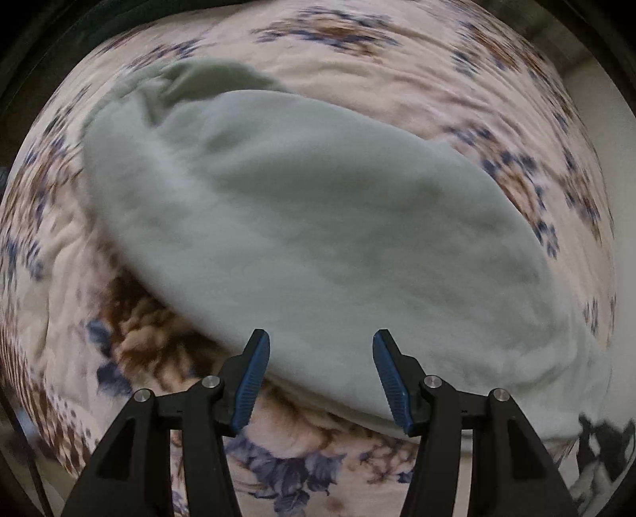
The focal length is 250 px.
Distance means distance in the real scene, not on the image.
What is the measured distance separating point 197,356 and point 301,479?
0.15m

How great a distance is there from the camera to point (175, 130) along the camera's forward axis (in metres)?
0.18

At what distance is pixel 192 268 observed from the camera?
6.19 inches

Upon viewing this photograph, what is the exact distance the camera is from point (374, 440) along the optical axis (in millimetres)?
178

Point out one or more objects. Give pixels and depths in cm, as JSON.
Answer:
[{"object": "floral bedspread", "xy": [131, 342], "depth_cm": 16.0}]

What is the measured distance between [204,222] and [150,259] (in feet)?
0.18

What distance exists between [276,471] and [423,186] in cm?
26.7

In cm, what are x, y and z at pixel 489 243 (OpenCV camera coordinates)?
(14.1, -2.3, 17.0)

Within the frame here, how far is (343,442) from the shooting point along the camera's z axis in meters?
0.17

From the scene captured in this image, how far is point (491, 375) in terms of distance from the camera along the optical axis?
0.16m

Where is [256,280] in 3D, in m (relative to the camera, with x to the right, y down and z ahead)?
(-0.044, 0.006, 0.163)

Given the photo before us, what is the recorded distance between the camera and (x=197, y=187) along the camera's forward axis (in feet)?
0.56

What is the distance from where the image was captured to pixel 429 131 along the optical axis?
0.23 metres

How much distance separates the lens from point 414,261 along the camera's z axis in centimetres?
17.4

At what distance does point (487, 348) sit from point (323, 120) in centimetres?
22.8
